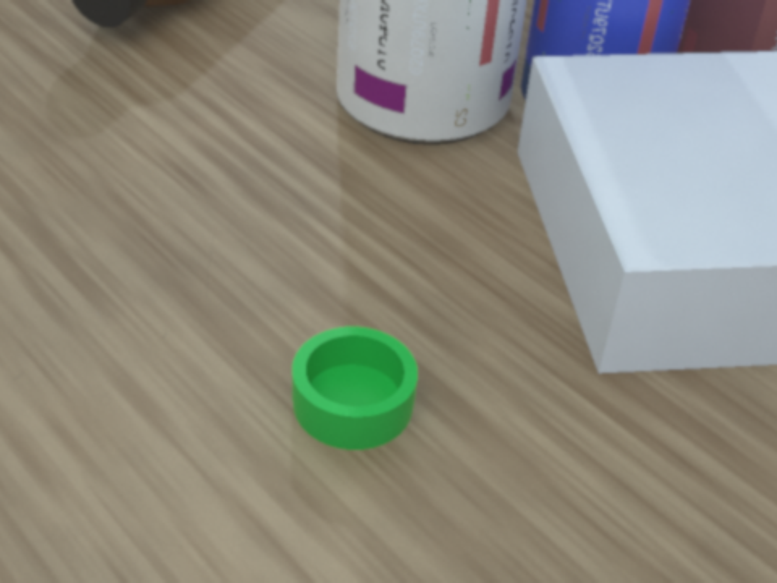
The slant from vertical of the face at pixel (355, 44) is 0 deg.
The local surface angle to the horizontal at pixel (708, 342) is 90 deg.
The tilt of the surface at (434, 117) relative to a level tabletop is 90 deg.
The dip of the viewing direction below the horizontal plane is 42 deg.
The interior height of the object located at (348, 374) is 0.011 meters.
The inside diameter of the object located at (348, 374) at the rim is 0.027 meters.
